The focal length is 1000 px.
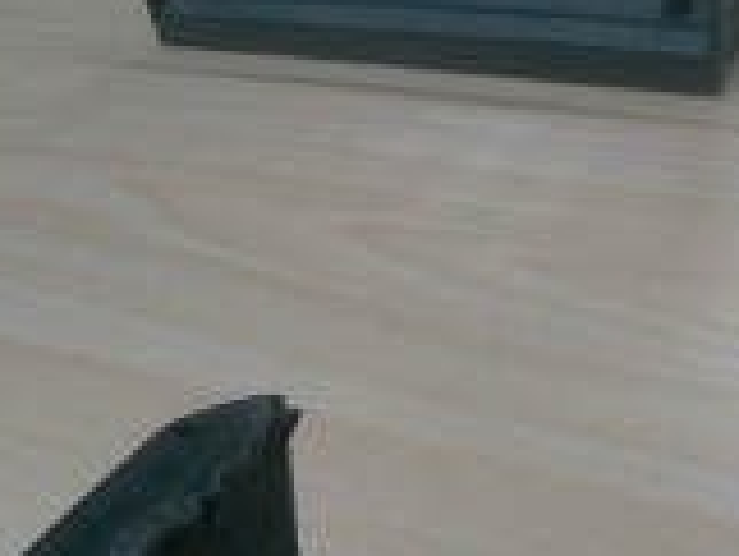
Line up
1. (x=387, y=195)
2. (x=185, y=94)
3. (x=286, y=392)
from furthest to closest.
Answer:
(x=185, y=94) > (x=387, y=195) > (x=286, y=392)

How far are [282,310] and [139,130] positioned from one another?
143 mm

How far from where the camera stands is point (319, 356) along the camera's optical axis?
0.822ft

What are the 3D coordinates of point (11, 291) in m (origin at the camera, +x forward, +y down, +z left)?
(0.305, 0.005, 0.098)

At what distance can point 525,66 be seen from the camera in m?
0.358

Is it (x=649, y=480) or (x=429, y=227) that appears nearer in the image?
(x=649, y=480)

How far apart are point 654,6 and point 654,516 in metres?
0.214

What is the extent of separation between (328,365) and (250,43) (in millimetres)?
206

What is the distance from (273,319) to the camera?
0.267m

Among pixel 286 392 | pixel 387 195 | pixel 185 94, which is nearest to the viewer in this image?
pixel 286 392

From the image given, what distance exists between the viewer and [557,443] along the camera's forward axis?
0.678 ft

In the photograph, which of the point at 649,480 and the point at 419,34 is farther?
the point at 419,34

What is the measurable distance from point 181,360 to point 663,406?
4.73 inches

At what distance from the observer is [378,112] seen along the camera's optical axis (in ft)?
1.195

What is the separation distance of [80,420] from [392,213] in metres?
0.106

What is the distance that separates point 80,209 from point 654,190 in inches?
7.12

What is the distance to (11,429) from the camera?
9.81 inches

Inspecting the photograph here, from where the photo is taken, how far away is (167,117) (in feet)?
1.289

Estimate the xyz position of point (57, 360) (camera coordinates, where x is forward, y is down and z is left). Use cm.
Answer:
(27.0, 2.2, 7.7)

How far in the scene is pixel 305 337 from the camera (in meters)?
0.258

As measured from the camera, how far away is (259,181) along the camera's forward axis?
0.335 m

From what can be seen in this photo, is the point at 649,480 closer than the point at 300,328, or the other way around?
the point at 649,480

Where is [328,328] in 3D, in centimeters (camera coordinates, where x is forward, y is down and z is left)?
(25.9, 1.3, 0.9)
